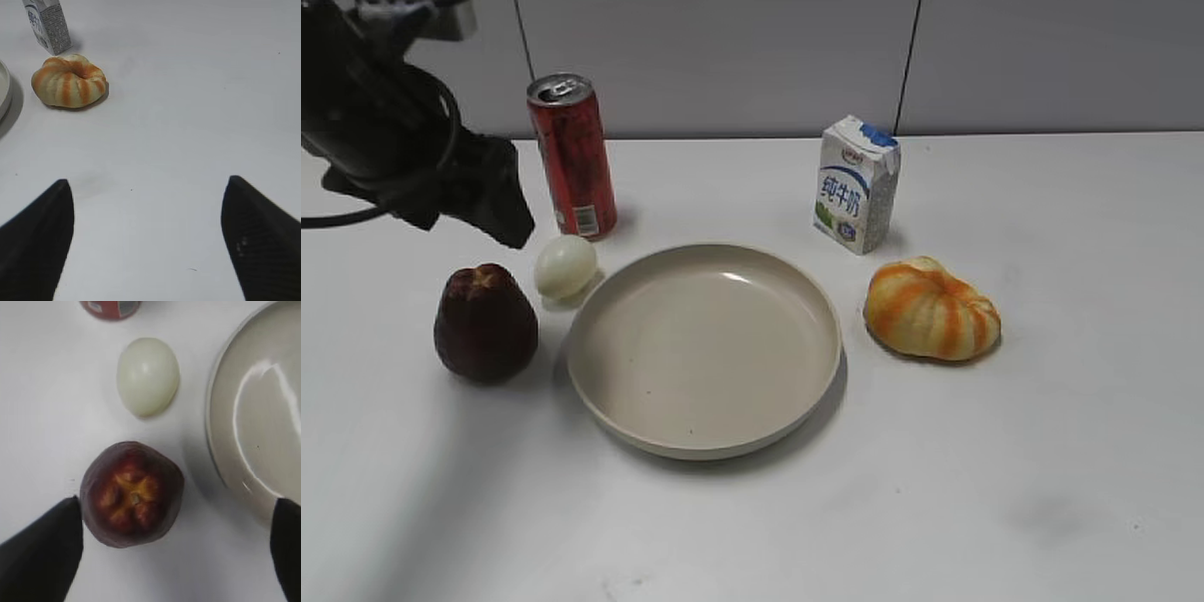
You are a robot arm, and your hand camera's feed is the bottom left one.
**How far must the end effector travel sideways and vertically to aim directly at the plate at [300, 414]? Answer in mm.**
right: 95 mm; up: 3 mm

**How far left/right must the TCP travel to sit in line with the apple at [132, 494]? Answer in mm.**
left: 22 mm

**From this vantage point, how far off is the plate at [300, 414]? Answer in mm.**
around 246 mm

**Determine the axial distance between the fingertips and the apple at [132, 494]. Answer in mm.**
around 40 mm

